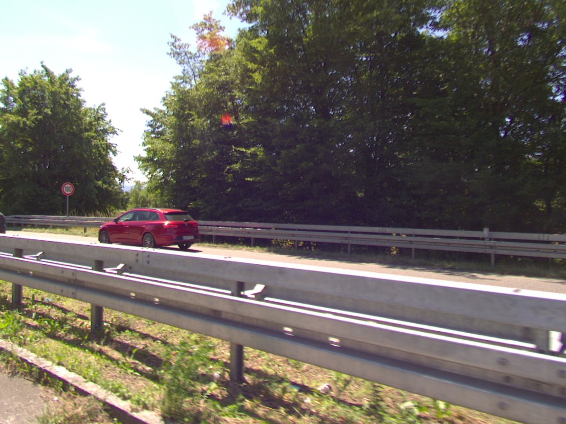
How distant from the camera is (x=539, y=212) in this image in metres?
14.9

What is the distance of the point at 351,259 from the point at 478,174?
189 inches

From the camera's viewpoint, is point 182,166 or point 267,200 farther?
point 182,166

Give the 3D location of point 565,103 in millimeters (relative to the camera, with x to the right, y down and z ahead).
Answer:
(9306, -3530, 15848)

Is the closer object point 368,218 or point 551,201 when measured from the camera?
point 551,201

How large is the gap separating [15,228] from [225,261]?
7333 millimetres

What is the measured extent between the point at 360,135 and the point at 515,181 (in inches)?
212

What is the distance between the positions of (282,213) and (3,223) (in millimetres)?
9773

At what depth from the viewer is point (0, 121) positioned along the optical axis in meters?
31.2

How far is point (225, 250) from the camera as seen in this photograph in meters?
13.1

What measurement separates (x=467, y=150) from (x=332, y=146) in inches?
215

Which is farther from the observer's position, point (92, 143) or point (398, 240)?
point (92, 143)

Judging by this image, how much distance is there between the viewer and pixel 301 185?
59.5 feet

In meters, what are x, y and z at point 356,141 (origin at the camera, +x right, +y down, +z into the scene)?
(2.71, -2.58, 17.06)

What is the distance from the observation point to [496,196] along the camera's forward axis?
17.4m

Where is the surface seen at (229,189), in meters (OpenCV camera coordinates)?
(-2.34, -0.93, 19.22)

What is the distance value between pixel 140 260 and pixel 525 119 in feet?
40.7

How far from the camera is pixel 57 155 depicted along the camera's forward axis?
33.8 meters

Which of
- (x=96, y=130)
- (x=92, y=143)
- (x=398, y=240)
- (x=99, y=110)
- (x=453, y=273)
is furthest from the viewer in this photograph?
(x=99, y=110)

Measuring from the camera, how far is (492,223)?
45.9 ft

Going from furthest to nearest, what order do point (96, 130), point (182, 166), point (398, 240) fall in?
point (96, 130)
point (182, 166)
point (398, 240)

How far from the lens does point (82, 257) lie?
13961 mm

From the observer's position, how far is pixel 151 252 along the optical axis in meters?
14.6
